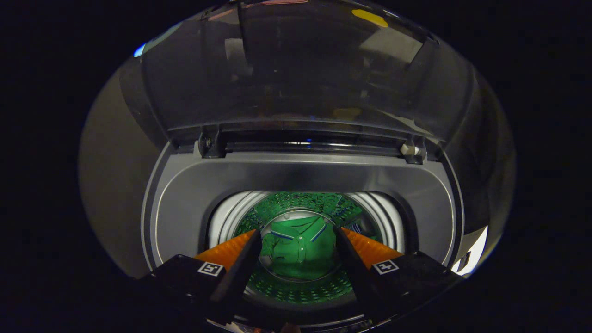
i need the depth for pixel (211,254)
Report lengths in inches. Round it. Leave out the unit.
4
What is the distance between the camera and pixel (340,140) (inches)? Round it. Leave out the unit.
7
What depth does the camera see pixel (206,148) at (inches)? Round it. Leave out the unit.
6
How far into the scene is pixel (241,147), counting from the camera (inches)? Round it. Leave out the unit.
7
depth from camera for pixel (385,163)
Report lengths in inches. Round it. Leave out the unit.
6
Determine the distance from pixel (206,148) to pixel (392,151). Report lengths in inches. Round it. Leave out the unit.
9
